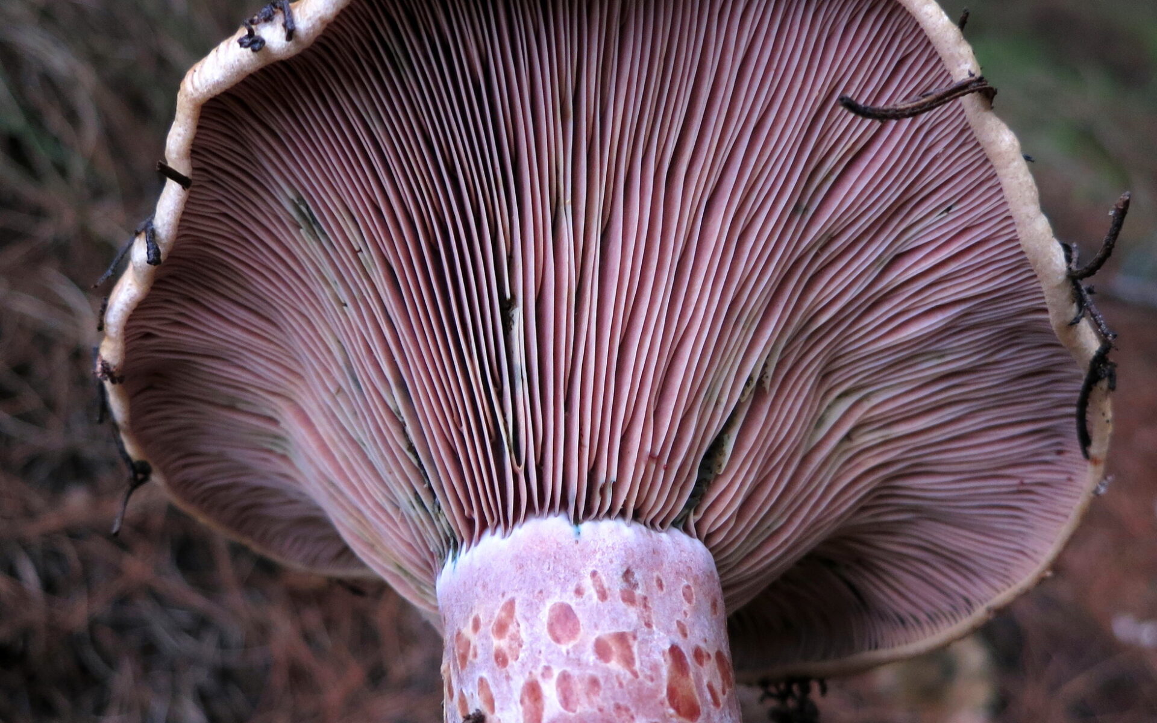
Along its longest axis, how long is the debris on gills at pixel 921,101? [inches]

roughly 0.5 inches

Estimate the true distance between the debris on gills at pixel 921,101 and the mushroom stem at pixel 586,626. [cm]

roughly 5.0 centimetres

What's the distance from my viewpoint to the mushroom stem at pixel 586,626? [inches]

roughly 3.5 inches

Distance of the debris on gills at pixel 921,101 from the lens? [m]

roughly 0.081 metres

